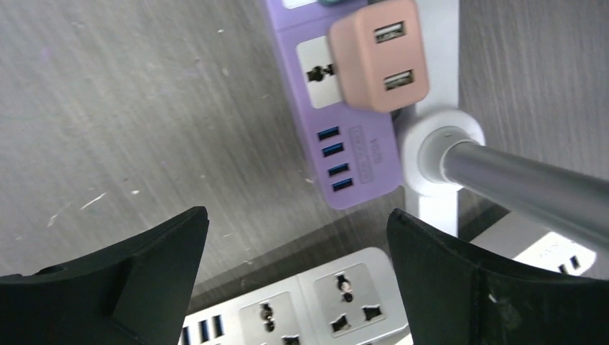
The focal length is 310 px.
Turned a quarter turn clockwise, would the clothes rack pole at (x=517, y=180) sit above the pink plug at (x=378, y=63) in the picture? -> no
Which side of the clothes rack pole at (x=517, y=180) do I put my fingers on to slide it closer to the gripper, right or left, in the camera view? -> right
